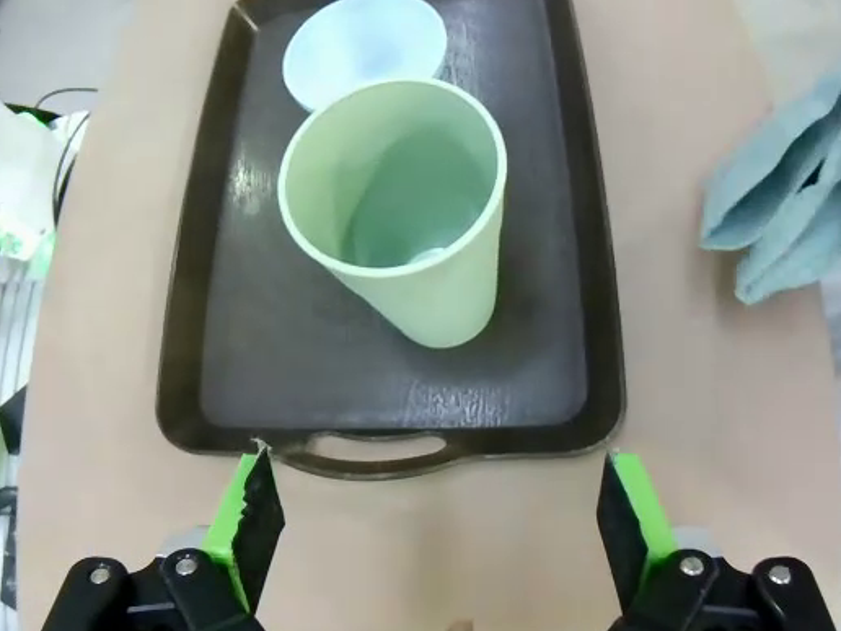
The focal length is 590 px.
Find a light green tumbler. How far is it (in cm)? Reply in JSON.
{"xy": [393, 173], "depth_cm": 28.5}
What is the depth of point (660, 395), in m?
0.33
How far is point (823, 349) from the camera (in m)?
0.32
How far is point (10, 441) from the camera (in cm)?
54.3
